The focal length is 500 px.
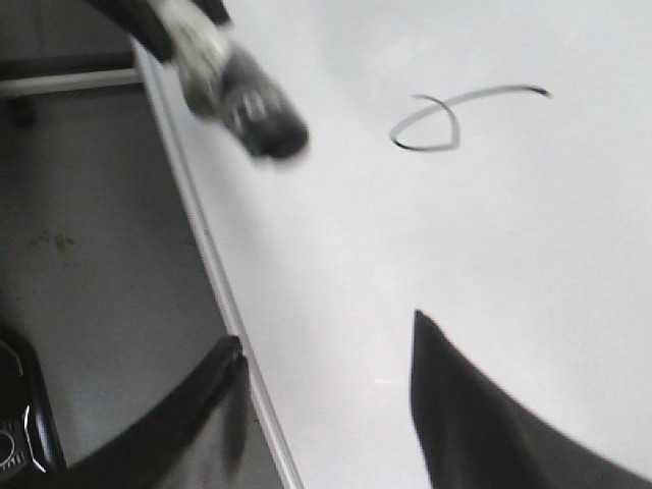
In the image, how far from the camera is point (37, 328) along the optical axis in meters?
0.994

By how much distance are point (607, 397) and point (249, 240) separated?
0.269 metres

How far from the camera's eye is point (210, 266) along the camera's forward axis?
434mm

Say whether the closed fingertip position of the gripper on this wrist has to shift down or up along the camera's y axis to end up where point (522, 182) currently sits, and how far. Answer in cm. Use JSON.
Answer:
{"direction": "up", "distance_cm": 6.1}

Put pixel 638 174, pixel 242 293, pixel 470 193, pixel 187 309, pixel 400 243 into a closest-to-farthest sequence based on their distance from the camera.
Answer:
1. pixel 638 174
2. pixel 470 193
3. pixel 400 243
4. pixel 242 293
5. pixel 187 309

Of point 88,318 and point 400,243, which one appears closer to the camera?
point 400,243

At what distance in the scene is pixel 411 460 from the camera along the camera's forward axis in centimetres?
33.5

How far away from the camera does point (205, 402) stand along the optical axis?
0.274 feet

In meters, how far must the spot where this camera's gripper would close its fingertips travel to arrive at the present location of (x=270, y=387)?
0.305

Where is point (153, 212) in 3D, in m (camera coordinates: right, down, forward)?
(-0.393, -0.047, 1.167)

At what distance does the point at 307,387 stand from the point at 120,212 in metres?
0.894

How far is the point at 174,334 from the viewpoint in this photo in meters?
1.092

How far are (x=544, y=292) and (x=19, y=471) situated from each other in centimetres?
85.3

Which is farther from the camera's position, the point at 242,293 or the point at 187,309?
the point at 187,309

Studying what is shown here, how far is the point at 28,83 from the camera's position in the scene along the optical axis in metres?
1.120

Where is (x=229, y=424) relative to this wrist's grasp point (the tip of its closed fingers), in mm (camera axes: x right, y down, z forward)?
(-21, 5, -18)

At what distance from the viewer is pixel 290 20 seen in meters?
0.386

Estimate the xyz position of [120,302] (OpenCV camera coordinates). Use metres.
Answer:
(-0.429, 0.147, 1.073)

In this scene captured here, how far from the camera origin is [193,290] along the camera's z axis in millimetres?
1140

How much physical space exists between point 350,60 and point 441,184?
11.4 cm

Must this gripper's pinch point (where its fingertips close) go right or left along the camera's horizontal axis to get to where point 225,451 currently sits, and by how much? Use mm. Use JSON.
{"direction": "left", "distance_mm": 21}

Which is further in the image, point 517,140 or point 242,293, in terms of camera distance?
point 242,293

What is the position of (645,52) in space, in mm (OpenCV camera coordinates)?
(169, -95, 265)

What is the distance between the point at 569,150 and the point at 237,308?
10.78 inches

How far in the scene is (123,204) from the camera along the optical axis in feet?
3.768

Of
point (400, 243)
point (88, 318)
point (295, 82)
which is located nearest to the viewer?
point (400, 243)

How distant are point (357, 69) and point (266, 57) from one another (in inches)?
3.34
